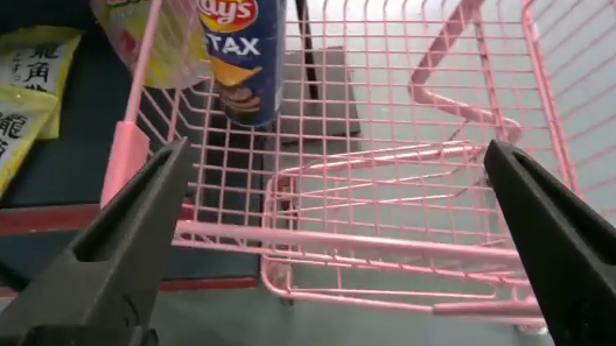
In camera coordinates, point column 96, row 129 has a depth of 53.2 centimetres.
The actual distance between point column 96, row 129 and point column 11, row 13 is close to 23.5 centimetres.
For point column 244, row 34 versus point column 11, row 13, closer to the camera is point column 244, row 34.
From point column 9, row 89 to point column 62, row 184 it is 17.1 centimetres.
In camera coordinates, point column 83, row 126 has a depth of 53.5 centimetres.
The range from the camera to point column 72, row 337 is 6.1 centimetres.
